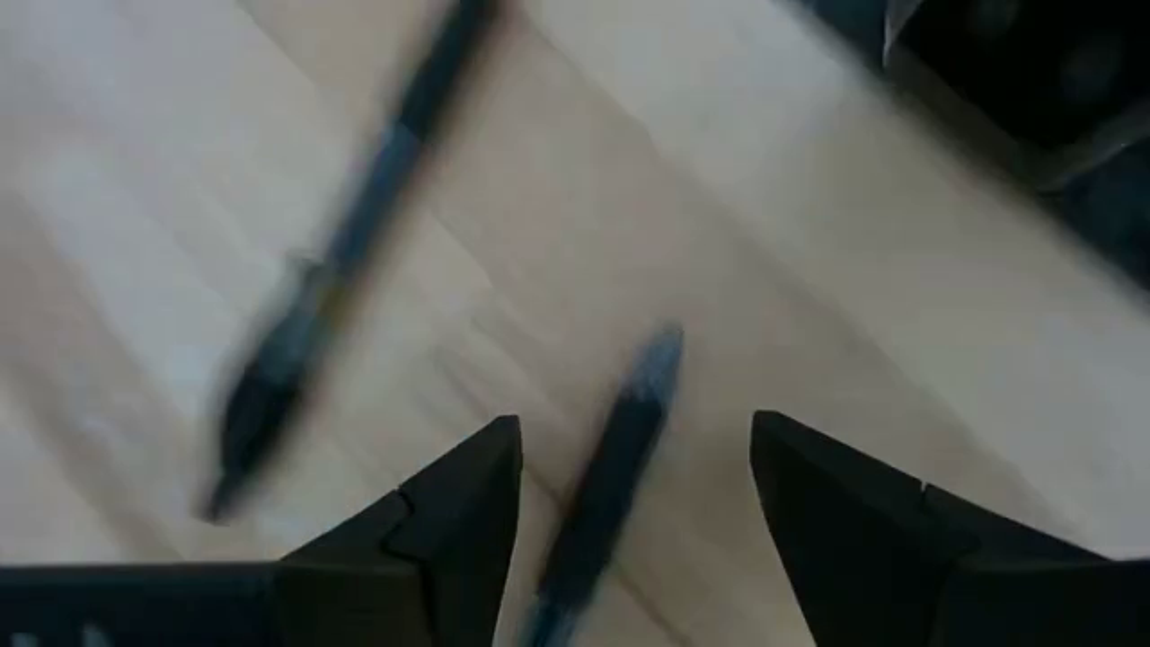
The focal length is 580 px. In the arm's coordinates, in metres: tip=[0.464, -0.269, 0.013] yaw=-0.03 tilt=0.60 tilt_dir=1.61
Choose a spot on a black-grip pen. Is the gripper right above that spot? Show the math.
Black-grip pen: pixel (611, 471)
Spot straight below the gripper: (633, 431)
Error right in the image ≈ -0.005 m
Error up in the image ≈ -0.008 m
Image right, in the arm's axes = (cos(yaw), sin(yaw)) = (cos(-0.03), sin(-0.03)) = (1.000, -0.030)
Image up, in the arm's axes = (-sin(yaw), cos(yaw)) = (0.030, 1.000)
Move = error right × image right + error up × image up = -0.005 × (1.000, -0.030) + (-0.008) × (0.030, 1.000) = (-0.005, -0.008) m
New position = tip + move = (0.464, -0.269) + (-0.005, -0.008) = (0.459, -0.277) m
Distance to move = √((-0.005)² + (-0.008)²) = 0.009 m
Lined up (within 0.02 m)? 0.009 < 0.02, so yes
